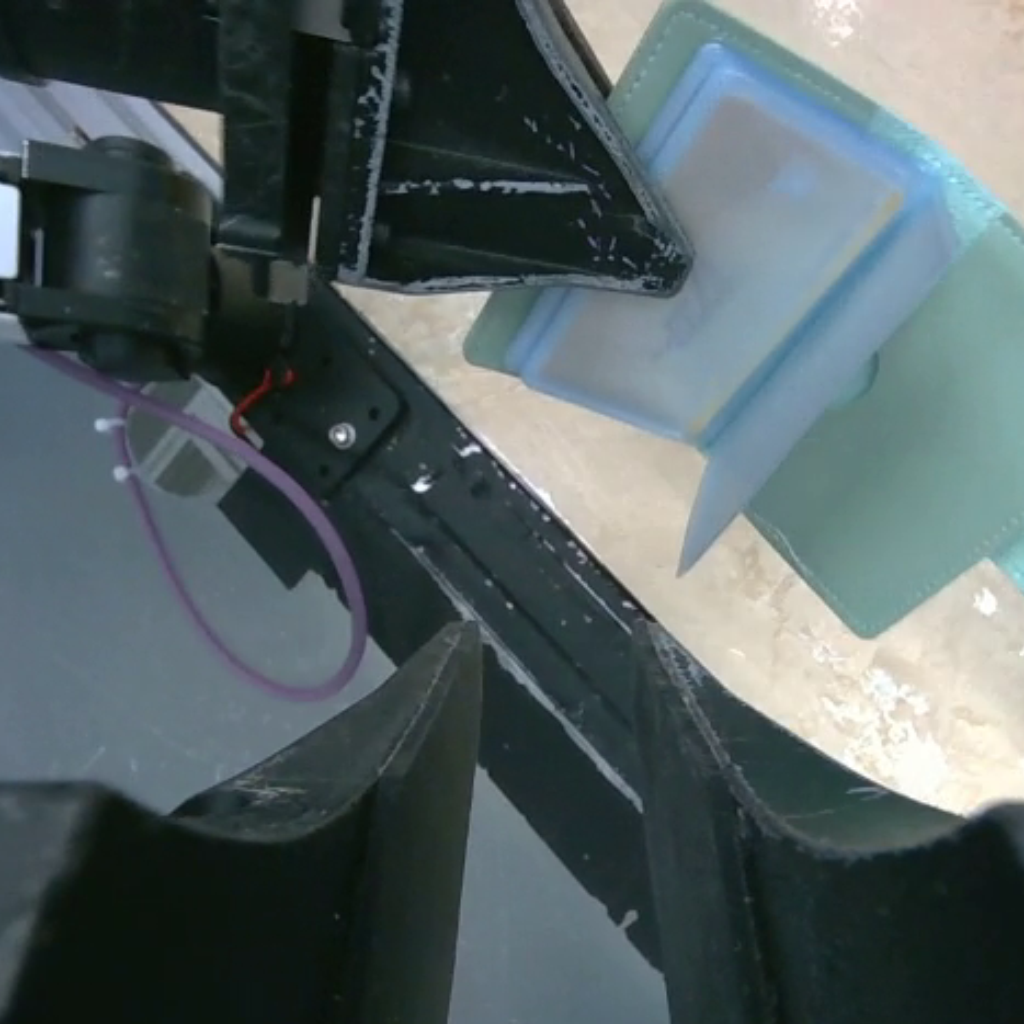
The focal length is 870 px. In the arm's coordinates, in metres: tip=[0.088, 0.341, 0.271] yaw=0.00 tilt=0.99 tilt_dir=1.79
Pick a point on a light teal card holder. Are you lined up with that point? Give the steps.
Light teal card holder: pixel (1018, 382)
Going straight down, the gripper lands at: (732, 620)
Offset right in the image ≈ 0.088 m
Offset up in the image ≈ 0.059 m
Image right, in the arm's axes = (cos(yaw), sin(yaw)) = (cos(0.00), sin(0.00)) = (1.000, 0.000)
Image up, in the arm's axes = (-sin(yaw), cos(yaw)) = (0.000, 1.000)
Move = offset right × image right + offset up × image up = 0.088 × (1.000, 0.000) + 0.059 × (0.000, 1.000) = (0.088, 0.059) m
Goal = tip + move = (0.088, 0.341) + (0.088, 0.059) = (0.176, 0.400) m
Distance to move = √(0.088² + 0.059²) = 0.106 m
Lined up (within 0.02 m)? 0.106 ≥ 0.02, so no
